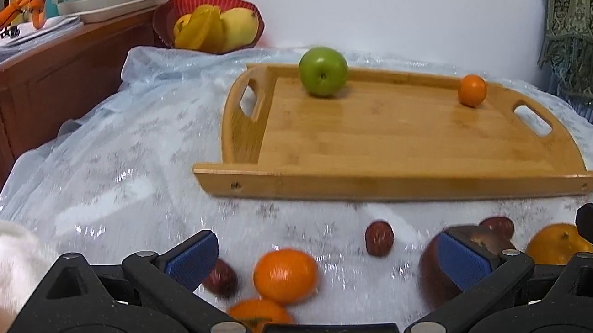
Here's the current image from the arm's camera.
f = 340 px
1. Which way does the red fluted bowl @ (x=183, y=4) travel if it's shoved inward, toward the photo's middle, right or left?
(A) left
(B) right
B
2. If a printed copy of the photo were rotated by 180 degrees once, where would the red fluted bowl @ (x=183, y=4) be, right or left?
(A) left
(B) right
B
